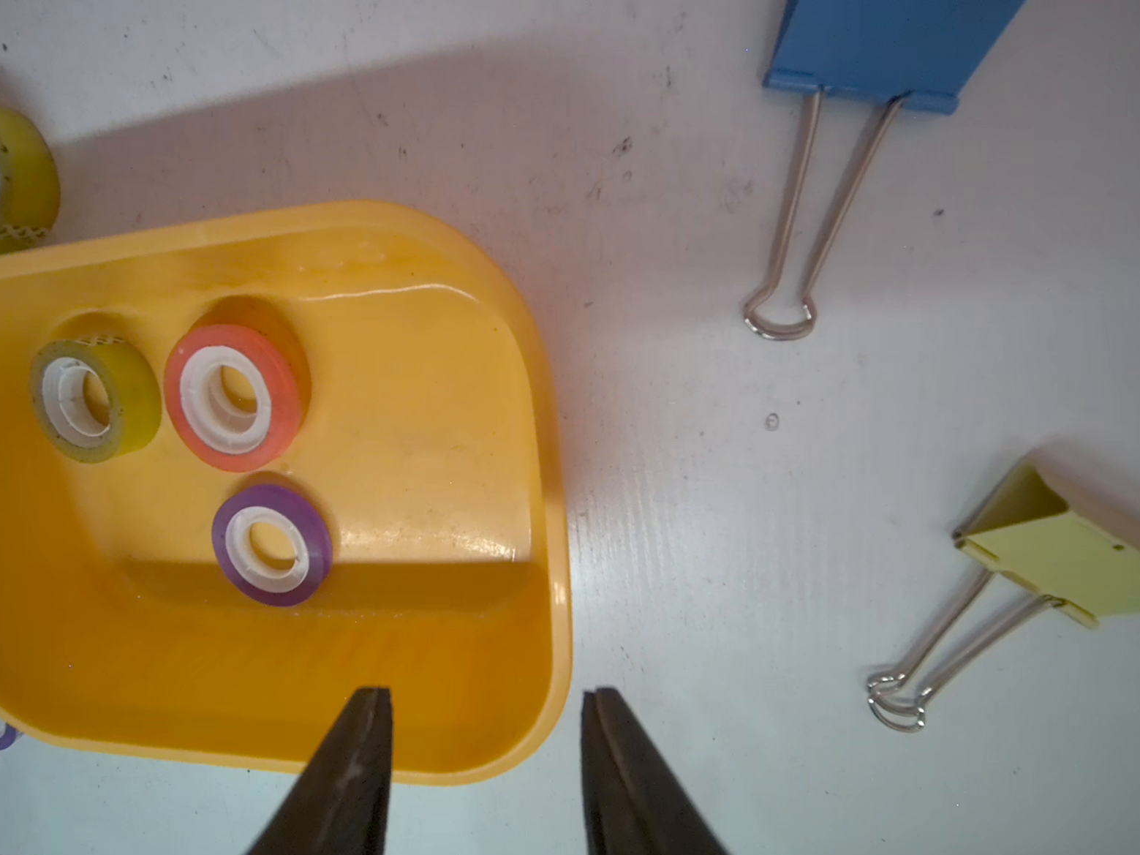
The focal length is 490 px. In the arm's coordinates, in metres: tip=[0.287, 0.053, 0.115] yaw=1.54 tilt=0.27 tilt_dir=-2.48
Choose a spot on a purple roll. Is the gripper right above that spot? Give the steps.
Purple roll: at (267, 504)
Going straight down, the gripper lands at: (551, 501)
Offset right in the image ≈ -0.121 m
Offset up in the image ≈ -0.007 m
Image right, in the arm's axes = (cos(yaw), sin(yaw)) = (cos(1.54), sin(1.54)) = (0.031, 1.000)
Image up, in the arm's axes = (-sin(yaw), cos(yaw)) = (-1.000, 0.031)
Move = offset right × image right + offset up × image up = -0.121 × (0.031, 1.000) + (-0.007) × (-1.000, 0.031) = (0.003, -0.121) m
New position = tip + move = (0.287, 0.053) + (0.003, -0.121) = (0.290, -0.068) m
Length of the move = √(0.003² + (-0.121)²) = 0.121 m
Lined up (within 0.02 m)? 0.121 ≥ 0.02, so no
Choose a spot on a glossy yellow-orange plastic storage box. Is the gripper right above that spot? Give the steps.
Glossy yellow-orange plastic storage box: at (88, 616)
Going straight down, the gripper lands at: (551, 501)
Offset right in the image ≈ -0.215 m
Offset up in the image ≈ -0.063 m
Image right, in the arm's axes = (cos(yaw), sin(yaw)) = (cos(1.54), sin(1.54)) = (0.031, 1.000)
Image up, in the arm's axes = (-sin(yaw), cos(yaw)) = (-1.000, 0.031)
Move = offset right × image right + offset up × image up = -0.215 × (0.031, 1.000) + (-0.063) × (-1.000, 0.031) = (0.056, -0.217) m
New position = tip + move = (0.287, 0.053) + (0.056, -0.217) = (0.343, -0.164) m
Length of the move = √(0.056² + (-0.217)²) = 0.224 m
Lined up (within 0.02 m)? 0.224 ≥ 0.02, so no
